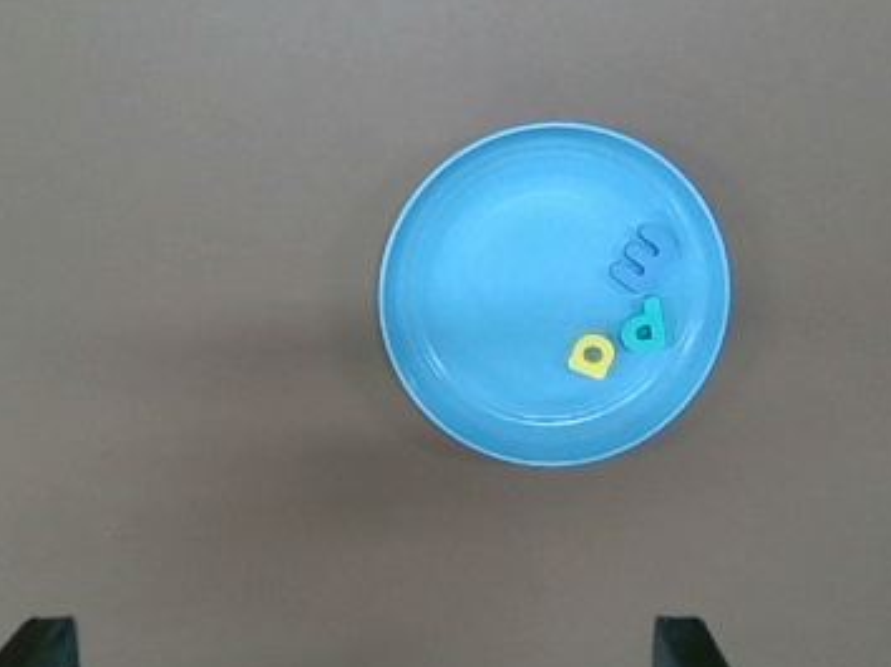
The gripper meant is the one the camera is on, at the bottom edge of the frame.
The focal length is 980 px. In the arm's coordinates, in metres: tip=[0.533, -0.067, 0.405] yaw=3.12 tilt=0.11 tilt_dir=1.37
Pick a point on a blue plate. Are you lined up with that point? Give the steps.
Blue plate: pixel (549, 235)
Where the gripper would land: (426, 242)
Error right in the picture ~ 0.071 m
Error up in the picture ~ 0.002 m
Picture right, in the arm's axes = (cos(yaw), sin(yaw)) = (cos(3.12), sin(3.12)) = (-1.000, 0.022)
Picture up, in the arm's axes = (-sin(yaw), cos(yaw)) = (-0.022, -1.000)
Move = error right * picture right + error up * picture up = 0.071 * (-1.000, 0.022) + 0.002 * (-0.022, -1.000) = (-0.071, 0.000) m
New position = tip + move = (0.533, -0.067) + (-0.071, 0.000) = (0.462, -0.067) m
Length of the move = sqrt((-0.071)**2 + 0.000**2) = 0.071 m
Lined up (within 0.02 m)? 0.071 >= 0.02, so no
